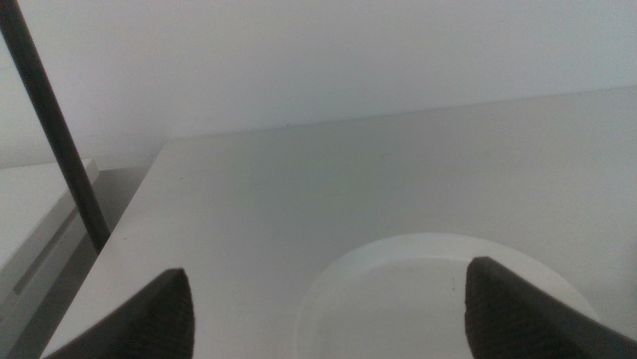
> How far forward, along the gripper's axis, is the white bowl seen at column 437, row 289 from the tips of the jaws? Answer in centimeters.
roughly 17.7 cm
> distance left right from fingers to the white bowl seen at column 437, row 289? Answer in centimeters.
8.3 cm right
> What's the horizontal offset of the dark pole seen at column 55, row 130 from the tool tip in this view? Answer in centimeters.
23.6 cm left
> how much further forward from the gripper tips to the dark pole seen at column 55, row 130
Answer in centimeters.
roughly 29.3 cm
